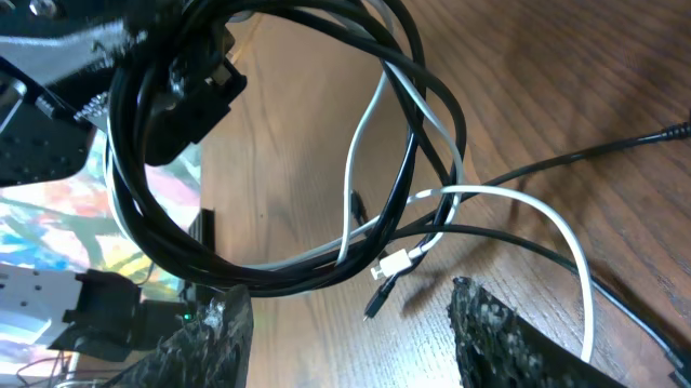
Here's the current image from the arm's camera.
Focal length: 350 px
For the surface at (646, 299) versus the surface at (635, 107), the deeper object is the surface at (635, 107).
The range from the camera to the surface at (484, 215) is 218 millimeters.
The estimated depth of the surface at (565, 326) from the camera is 169 millimeters.
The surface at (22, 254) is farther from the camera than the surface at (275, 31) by 400 millimeters.
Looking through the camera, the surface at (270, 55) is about 627 millimeters away.
